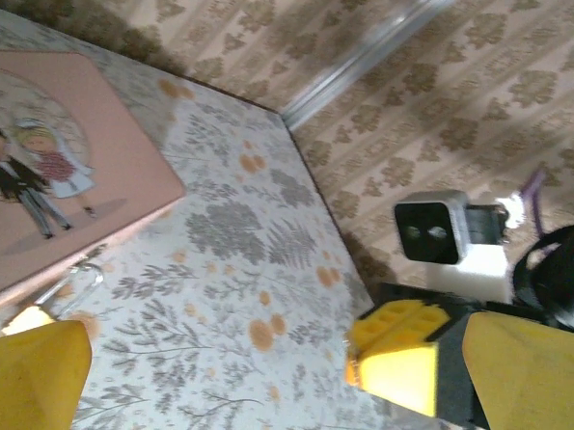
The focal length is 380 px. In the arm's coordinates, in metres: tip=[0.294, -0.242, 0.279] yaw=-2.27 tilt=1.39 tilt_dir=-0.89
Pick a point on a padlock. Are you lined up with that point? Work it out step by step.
Padlock: pixel (39, 312)
Spot straight below the gripper: below the picture
Error right in the picture ≈ -0.014 m
Error up in the picture ≈ 0.104 m
Picture right, in the arm's axes = (cos(yaw), sin(yaw)) = (cos(-2.27), sin(-2.27)) = (-0.644, -0.765)
Picture up, in the arm's axes = (-sin(yaw), cos(yaw)) = (0.765, -0.644)
Move = error right · picture right + error up · picture up = -0.014 · (-0.644, -0.765) + 0.104 · (0.765, -0.644) = (0.089, -0.056) m
New position = tip + move = (0.294, -0.242) + (0.089, -0.056) = (0.383, -0.298) m
Length of the move = √(0.089² + (-0.056)²) = 0.105 m
Lined up (within 0.02 m)? 0.105 ≥ 0.02, so no
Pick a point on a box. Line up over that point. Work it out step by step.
Box: pixel (43, 160)
Spot straight below the gripper: below the picture
Error right in the picture ≈ -0.071 m
Error up in the picture ≈ 0.181 m
Picture right, in the arm's axes = (cos(yaw), sin(yaw)) = (cos(-2.27), sin(-2.27)) = (-0.644, -0.765)
Picture up, in the arm's axes = (-sin(yaw), cos(yaw)) = (0.765, -0.644)
Move = error right · picture right + error up · picture up = -0.071 · (-0.644, -0.765) + 0.181 · (0.765, -0.644) = (0.184, -0.062) m
New position = tip + move = (0.294, -0.242) + (0.184, -0.062) = (0.478, -0.304) m
Length of the move = √(0.184² + (-0.062)²) = 0.194 m
Lined up already (within 0.02 m)? 0.194 ≥ 0.02, so no
